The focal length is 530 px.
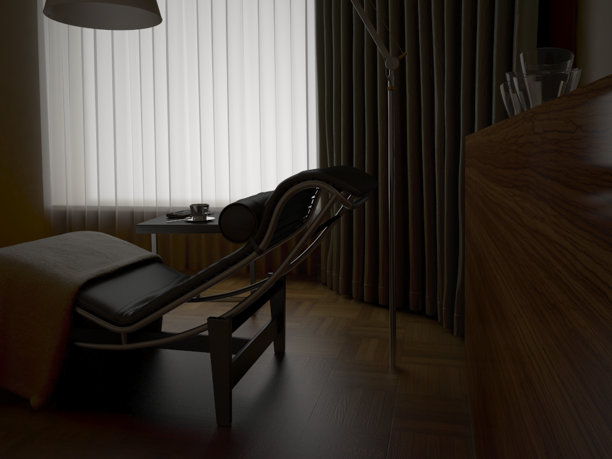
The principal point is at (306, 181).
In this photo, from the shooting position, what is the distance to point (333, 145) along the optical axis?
3203 millimetres

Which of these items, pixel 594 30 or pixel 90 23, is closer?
pixel 594 30

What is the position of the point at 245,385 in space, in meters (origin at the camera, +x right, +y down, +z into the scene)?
(-0.22, 0.75, 1.94)

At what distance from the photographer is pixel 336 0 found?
10.1 ft

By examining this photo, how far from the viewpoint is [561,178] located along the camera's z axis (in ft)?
1.38

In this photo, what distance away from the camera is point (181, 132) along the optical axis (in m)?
3.63

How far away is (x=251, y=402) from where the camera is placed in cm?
181

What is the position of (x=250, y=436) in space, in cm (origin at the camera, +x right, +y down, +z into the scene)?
(-17, 77, 159)

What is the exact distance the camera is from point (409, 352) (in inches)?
88.0

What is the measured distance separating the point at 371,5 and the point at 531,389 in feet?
8.42

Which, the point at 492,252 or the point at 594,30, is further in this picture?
the point at 594,30

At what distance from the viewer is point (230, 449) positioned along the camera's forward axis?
5.01 ft

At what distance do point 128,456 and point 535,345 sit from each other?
1356mm

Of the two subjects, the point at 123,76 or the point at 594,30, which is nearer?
the point at 594,30

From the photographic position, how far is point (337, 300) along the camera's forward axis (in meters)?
3.03

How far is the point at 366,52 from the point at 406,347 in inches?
60.3

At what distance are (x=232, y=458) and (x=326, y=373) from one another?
0.63m

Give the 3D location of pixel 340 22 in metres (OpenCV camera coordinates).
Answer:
(0.20, -0.91, 3.01)

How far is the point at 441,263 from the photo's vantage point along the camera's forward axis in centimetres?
253

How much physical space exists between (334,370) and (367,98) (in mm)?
1450

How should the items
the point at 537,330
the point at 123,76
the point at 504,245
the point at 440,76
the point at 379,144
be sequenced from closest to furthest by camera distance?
the point at 537,330 → the point at 504,245 → the point at 440,76 → the point at 379,144 → the point at 123,76

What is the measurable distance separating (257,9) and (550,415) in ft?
10.8

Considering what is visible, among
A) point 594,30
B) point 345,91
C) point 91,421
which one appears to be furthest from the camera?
point 345,91
